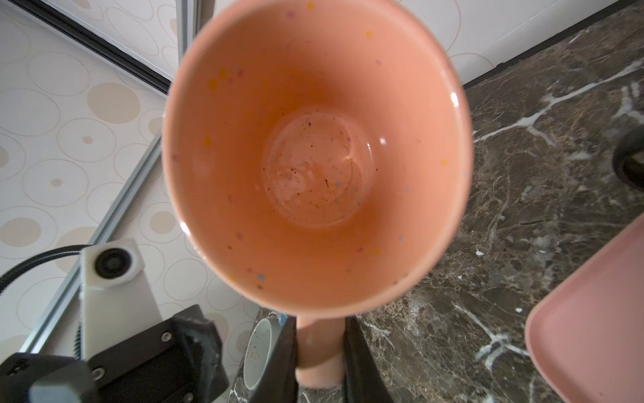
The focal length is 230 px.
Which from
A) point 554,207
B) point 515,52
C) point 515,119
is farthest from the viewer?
point 515,52

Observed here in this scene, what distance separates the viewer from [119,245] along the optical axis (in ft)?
0.59

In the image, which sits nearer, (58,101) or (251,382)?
(251,382)

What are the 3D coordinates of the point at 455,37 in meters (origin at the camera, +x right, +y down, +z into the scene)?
(0.198, -0.224, 0.332)

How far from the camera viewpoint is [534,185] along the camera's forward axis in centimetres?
22.3

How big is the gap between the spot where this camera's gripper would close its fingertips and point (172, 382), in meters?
0.15

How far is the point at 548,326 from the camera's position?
0.567 ft

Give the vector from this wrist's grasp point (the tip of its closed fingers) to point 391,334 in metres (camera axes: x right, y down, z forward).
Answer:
(0.089, 0.108, 0.188)

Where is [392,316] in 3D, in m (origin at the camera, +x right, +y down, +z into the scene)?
(0.092, 0.142, 0.292)

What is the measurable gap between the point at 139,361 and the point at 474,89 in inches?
18.63

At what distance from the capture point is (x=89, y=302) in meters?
0.16

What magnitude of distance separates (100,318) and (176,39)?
1.829 feet

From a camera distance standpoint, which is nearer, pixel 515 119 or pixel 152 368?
pixel 152 368

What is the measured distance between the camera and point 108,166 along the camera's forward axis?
57.0 cm

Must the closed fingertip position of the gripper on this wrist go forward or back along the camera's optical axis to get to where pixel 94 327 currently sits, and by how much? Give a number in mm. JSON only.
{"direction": "forward", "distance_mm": 64}

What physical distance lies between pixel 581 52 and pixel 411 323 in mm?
330

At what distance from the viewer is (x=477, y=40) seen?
12.82 inches

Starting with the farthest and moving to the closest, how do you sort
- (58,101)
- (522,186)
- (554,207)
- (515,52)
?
1. (58,101)
2. (515,52)
3. (522,186)
4. (554,207)

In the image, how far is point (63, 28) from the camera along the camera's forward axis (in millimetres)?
543

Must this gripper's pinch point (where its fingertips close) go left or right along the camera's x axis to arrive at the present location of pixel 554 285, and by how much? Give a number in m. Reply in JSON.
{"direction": "right", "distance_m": 0.191}

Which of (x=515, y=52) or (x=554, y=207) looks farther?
(x=515, y=52)

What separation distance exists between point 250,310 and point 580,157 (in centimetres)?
76.0

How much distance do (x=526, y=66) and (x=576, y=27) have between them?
5.5 centimetres

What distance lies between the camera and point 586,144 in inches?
7.98

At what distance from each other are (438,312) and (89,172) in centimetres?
78.0

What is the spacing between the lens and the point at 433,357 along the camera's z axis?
23.3 centimetres

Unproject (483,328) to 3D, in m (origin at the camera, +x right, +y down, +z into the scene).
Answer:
(0.151, 0.113, 0.209)
